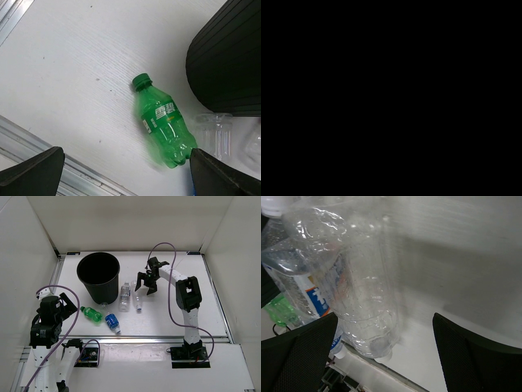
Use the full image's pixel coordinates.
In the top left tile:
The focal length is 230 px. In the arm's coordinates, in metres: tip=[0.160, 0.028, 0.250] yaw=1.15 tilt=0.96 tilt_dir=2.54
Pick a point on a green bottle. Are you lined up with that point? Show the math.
Green bottle: pixel (163, 127)
Spot straight below the gripper: (96, 144)
Offset right in the image ≈ 0.095 m
Offset up in the image ≈ 0.026 m
Image right, in the arm's axes = (cos(yaw), sin(yaw)) = (cos(1.15), sin(1.15)) = (0.408, 0.913)
Image up, in the arm's axes = (-sin(yaw), cos(yaw)) = (-0.913, 0.408)
Move = offset right × image right + offset up × image up = 0.095 × (0.408, 0.913) + 0.026 × (-0.913, 0.408) = (0.015, 0.097) m
New position = tip + move = (0.160, 0.028) + (0.015, 0.097) = (0.175, 0.125) m
Distance to move = √(0.015² + 0.097²) = 0.098 m
Lined up (within 0.02 m)? 0.098 ≥ 0.02, so no
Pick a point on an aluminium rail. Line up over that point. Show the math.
Aluminium rail: pixel (68, 171)
Spot straight below the gripper: (96, 144)
Offset right in the image ≈ -0.045 m
Offset up in the image ≈ -0.046 m
Image right, in the arm's axes = (cos(yaw), sin(yaw)) = (cos(1.15), sin(1.15)) = (0.408, 0.913)
Image up, in the arm's axes = (-sin(yaw), cos(yaw)) = (-0.913, 0.408)
Move = offset right × image right + offset up × image up = -0.045 × (0.408, 0.913) + (-0.046) × (-0.913, 0.408) = (0.024, -0.060) m
New position = tip + move = (0.160, 0.028) + (0.024, -0.060) = (0.184, -0.032) m
Distance to move = √(0.024² + (-0.060)²) = 0.065 m
Lined up already (within 0.02 m)? 0.065 ≥ 0.02, so no
